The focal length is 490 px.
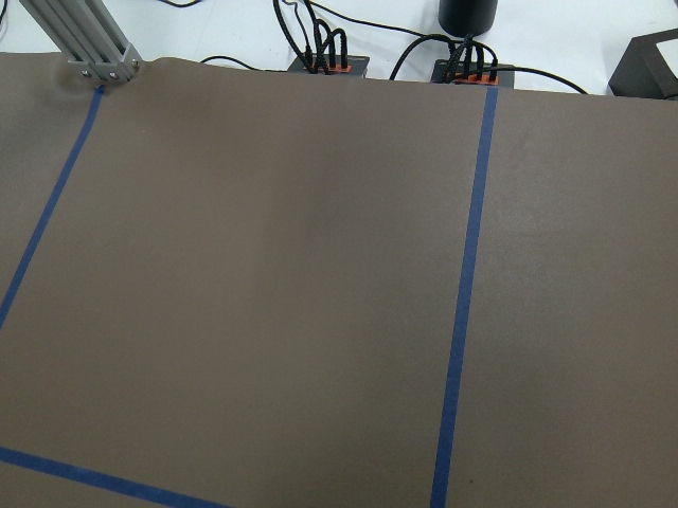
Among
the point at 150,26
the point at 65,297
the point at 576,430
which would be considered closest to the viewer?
the point at 576,430

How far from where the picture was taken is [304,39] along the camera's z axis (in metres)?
0.66

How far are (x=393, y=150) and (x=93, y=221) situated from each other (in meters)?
0.29

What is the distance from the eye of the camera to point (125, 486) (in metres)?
0.37

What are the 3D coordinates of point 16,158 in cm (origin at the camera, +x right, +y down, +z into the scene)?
(-33.3, -9.7, 50.3)

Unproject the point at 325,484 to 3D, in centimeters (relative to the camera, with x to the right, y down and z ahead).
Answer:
(-1.0, 16.7, 35.1)

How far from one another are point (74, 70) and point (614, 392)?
0.60m

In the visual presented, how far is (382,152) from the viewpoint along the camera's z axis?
0.45m

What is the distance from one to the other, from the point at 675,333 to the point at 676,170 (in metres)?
0.14

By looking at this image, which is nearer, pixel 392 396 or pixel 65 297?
pixel 392 396

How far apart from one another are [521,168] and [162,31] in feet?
1.81

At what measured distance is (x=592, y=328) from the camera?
0.37 metres

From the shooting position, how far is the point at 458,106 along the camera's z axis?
458 millimetres

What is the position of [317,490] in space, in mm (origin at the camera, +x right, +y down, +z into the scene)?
(-16, 171, 350)

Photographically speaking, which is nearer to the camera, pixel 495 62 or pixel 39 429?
pixel 39 429

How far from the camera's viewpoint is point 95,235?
0.46 metres

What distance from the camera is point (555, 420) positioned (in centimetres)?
34.7

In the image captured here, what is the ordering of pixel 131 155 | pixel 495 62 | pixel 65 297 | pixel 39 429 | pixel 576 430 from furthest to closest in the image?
1. pixel 495 62
2. pixel 131 155
3. pixel 65 297
4. pixel 39 429
5. pixel 576 430

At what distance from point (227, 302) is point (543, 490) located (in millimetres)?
276

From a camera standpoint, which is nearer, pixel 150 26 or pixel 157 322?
pixel 157 322

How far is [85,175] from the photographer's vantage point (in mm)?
483

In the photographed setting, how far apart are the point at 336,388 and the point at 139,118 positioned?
34.1cm

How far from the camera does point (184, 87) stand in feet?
1.67
